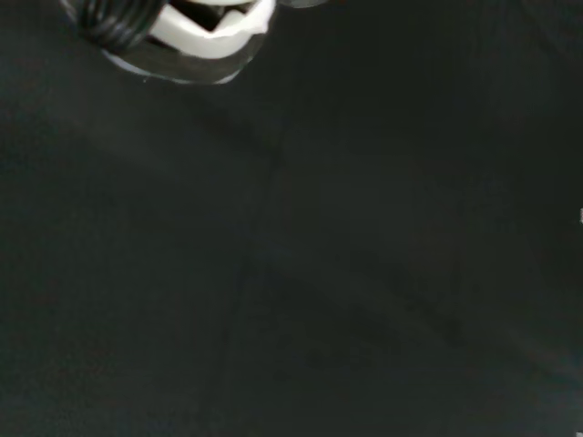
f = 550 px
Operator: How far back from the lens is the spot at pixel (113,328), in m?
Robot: 0.290 m
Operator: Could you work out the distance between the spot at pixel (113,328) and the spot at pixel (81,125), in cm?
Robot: 10.8 cm
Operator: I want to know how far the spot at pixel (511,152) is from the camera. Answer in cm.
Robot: 58.8 cm
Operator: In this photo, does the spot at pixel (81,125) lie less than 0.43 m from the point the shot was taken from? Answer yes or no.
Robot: yes
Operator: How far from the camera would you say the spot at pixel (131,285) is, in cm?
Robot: 29.9 cm
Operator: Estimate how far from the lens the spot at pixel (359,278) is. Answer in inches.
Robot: 16.3 in
